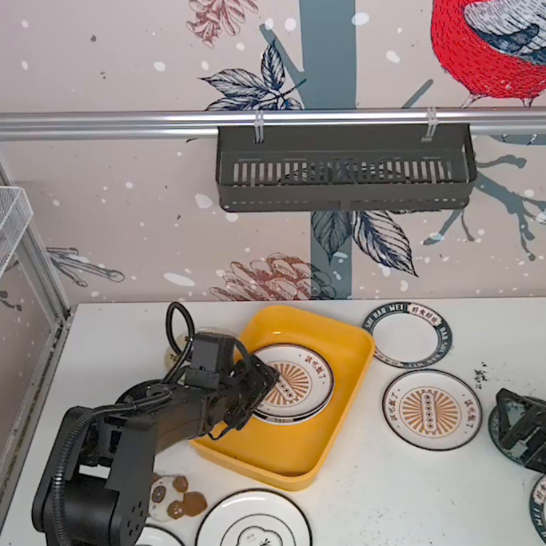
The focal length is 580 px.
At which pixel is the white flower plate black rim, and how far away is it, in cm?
(253, 544), 89.3 cm
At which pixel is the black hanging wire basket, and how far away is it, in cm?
(350, 168), 106.4 cm
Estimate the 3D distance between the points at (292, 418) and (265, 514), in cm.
17.6
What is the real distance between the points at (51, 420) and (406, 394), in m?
0.65
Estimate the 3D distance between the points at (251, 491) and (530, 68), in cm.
80.2
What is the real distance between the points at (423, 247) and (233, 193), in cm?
43.6
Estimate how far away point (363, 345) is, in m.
1.09
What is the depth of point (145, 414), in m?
0.63
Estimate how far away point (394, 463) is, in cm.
99.8
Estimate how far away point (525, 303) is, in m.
1.23
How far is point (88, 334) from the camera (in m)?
1.21
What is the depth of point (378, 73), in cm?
91.4
